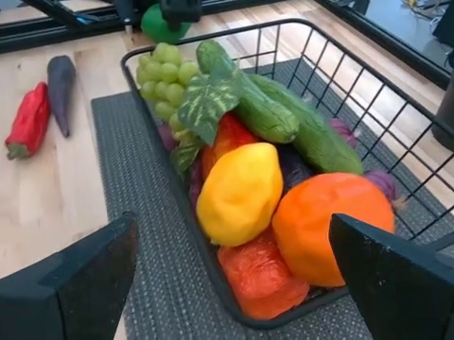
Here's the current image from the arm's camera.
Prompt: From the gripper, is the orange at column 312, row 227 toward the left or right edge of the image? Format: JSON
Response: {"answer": "right"}

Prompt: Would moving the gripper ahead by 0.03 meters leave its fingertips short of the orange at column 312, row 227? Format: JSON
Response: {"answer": true}

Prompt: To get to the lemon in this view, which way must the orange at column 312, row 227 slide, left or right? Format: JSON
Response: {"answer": "left"}

